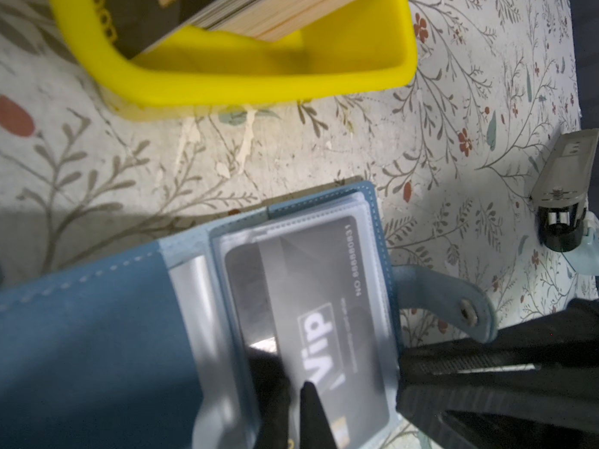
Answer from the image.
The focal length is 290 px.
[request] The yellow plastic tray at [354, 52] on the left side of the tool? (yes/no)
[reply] no
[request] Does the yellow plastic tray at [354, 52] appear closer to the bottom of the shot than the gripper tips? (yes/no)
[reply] No.
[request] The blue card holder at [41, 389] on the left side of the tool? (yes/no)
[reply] yes
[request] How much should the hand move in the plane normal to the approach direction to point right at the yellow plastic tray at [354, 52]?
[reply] To line the gripper up with the yellow plastic tray at [354, 52] in its own frame, it should move 0.022 meters right and 0.095 meters up.
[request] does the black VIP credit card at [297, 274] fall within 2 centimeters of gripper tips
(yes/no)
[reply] no
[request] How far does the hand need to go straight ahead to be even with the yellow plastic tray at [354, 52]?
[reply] 0.055 meters more.
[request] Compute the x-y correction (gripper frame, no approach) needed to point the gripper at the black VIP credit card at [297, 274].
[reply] The gripper should go 0.002 meters right and 0.034 meters up.
